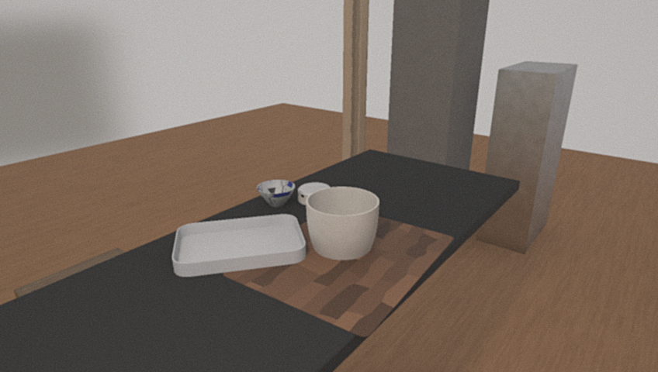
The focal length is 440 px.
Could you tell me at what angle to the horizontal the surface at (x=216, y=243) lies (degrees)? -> 0°
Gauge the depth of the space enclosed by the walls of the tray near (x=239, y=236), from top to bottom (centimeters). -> 2.6 cm
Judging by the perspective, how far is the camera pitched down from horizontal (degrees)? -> 22°
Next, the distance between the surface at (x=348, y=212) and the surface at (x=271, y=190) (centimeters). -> 25.5 cm
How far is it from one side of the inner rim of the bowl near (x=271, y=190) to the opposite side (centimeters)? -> 8.9 cm
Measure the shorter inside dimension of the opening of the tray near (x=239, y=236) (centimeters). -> 16.3 cm
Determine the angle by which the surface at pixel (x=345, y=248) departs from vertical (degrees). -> 11°
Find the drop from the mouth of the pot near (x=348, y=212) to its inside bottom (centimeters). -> 9.8 cm
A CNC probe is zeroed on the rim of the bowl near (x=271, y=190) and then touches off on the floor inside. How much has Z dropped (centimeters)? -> 4.5 cm
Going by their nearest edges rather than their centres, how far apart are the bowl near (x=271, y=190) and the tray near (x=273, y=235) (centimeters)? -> 7.6 cm
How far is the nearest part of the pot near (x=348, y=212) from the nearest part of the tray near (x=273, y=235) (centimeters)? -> 1.3 cm
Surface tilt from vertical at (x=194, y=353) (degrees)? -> 90°
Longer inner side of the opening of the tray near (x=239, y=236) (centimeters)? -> 24.5 cm
